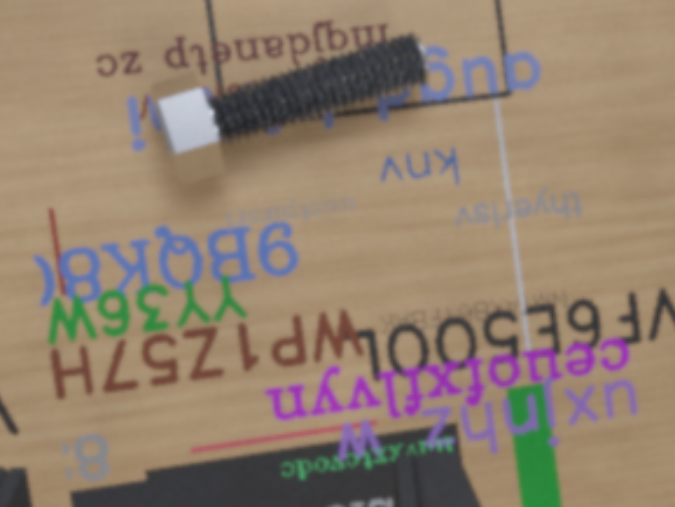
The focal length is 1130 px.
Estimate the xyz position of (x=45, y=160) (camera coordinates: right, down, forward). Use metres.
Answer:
(-0.103, -0.033, 0.405)

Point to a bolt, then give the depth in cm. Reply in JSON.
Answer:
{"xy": [279, 101], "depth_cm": 39.1}

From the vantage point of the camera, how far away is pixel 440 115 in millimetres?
421

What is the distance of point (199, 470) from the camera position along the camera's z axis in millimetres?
405

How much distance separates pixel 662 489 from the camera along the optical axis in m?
0.423

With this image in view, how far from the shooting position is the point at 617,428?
16.64 inches

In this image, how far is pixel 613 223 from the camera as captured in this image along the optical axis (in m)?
0.426

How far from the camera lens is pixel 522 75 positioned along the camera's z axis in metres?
0.425

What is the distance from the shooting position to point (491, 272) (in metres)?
0.420

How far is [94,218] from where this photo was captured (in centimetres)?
40.5

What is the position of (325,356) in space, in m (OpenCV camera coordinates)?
(-0.004, 0.038, 0.412)
